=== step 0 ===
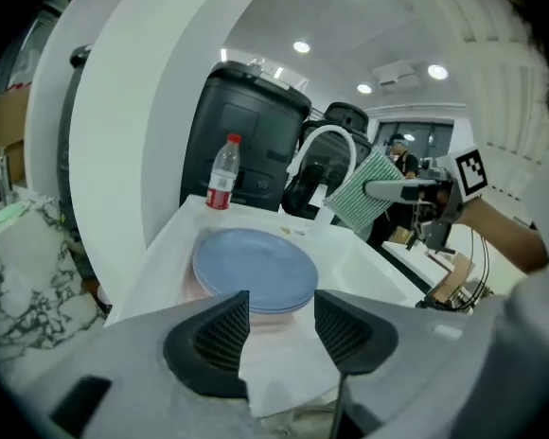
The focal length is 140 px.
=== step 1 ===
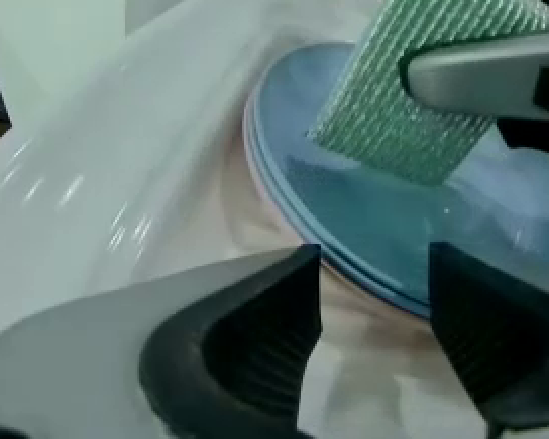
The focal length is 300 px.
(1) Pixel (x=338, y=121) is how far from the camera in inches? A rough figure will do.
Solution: 5in
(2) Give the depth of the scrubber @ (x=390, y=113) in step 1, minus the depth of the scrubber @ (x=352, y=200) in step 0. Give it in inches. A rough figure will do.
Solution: -3in
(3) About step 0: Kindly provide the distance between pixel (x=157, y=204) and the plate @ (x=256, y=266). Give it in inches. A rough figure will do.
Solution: 11in
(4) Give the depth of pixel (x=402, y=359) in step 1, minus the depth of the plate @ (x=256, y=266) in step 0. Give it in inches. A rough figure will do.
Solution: -6in
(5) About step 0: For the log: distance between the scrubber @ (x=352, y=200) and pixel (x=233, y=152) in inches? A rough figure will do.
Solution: 11in
